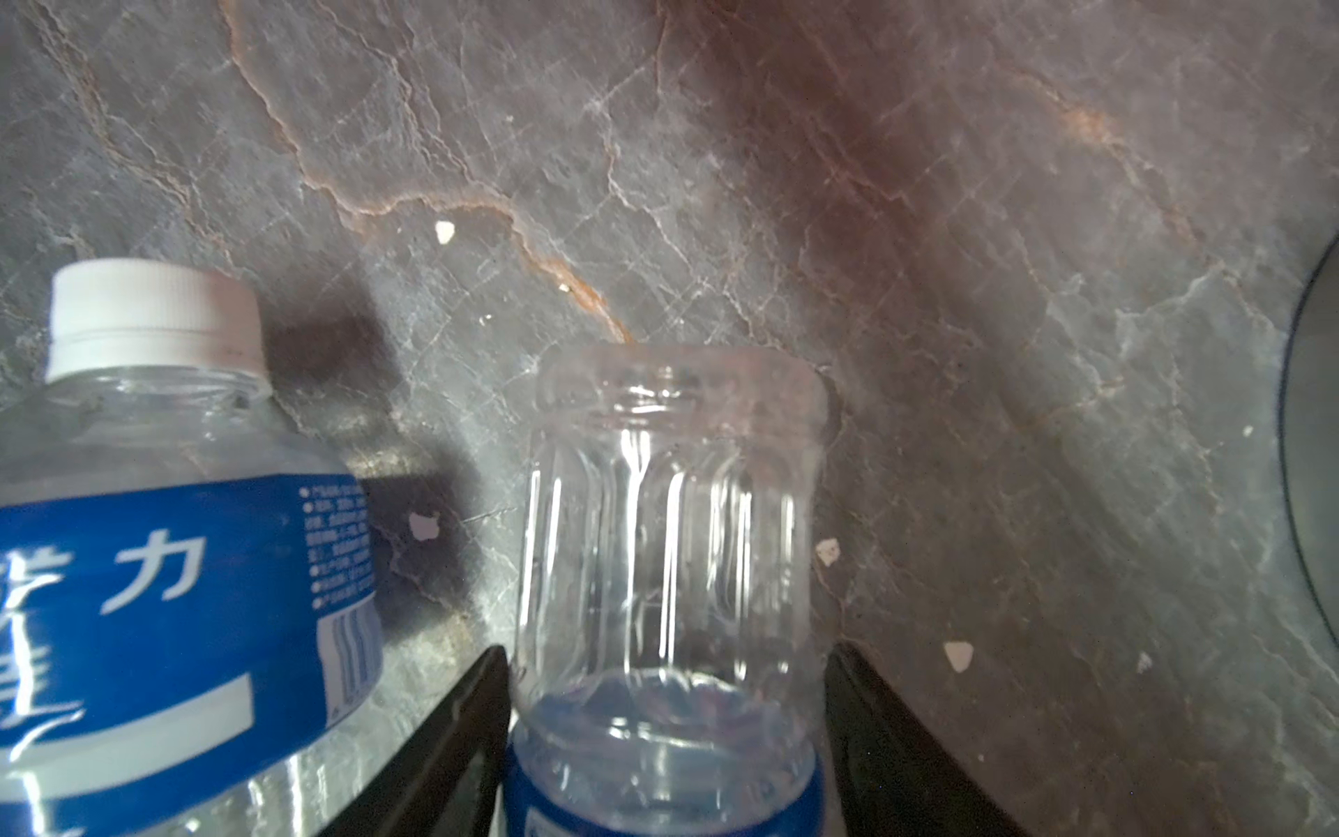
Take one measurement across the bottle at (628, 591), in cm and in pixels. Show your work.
Physical size ≈ 8.2 cm
Edges: (520, 591), (808, 593)
Size in the image = √((808 − 520)² + (593 − 591)²) = 288 px
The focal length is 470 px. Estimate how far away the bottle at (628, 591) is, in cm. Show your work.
Distance from the camera = focal length × physical size ÷ size in the image = 470 × 8.2 ÷ 288 = 13.4 cm
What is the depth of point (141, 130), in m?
0.134
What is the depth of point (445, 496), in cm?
13.1
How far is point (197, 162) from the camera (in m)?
0.135
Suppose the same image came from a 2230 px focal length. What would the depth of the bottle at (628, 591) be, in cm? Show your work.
Distance from the camera = focal length × physical size ÷ size in the image = 2230 × 8.2 ÷ 288 = 63.5 cm
